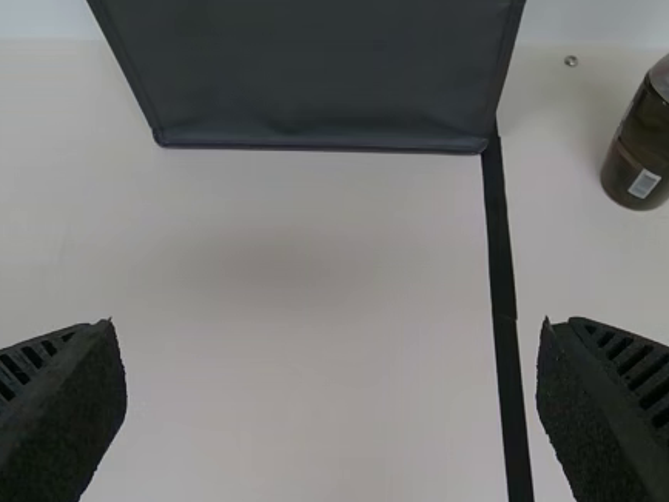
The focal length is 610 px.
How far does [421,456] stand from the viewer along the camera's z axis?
0.41m

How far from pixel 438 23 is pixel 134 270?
29.9 cm

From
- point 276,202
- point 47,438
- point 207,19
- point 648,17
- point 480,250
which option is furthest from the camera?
point 648,17

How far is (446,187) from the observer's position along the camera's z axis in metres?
0.52

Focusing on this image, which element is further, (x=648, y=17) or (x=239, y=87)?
(x=648, y=17)

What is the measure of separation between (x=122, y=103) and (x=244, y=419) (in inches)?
12.94

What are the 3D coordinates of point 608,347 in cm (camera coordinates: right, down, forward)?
(4.5, 1.6, 9.6)

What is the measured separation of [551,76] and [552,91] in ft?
0.07

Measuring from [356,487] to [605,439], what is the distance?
1.153 ft

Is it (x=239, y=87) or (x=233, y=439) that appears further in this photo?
(x=239, y=87)

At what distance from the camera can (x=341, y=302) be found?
0.47m

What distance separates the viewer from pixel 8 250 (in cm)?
51.5

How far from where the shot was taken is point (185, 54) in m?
0.47

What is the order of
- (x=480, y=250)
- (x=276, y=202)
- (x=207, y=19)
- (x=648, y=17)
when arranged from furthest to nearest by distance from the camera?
(x=648, y=17) → (x=276, y=202) → (x=480, y=250) → (x=207, y=19)

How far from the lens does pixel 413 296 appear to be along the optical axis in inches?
18.65

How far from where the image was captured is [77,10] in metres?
0.60

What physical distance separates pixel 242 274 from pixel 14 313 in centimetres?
17.9

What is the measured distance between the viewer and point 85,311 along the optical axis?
0.48 m

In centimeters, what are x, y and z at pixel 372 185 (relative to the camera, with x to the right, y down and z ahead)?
(3.3, -5.6, 52.8)

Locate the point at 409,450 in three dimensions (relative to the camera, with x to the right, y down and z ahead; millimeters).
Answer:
(53, 140, 414)

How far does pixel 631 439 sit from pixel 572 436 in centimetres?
1.8

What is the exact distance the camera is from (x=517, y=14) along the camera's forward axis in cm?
41.5

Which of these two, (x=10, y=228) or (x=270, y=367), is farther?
(x=10, y=228)
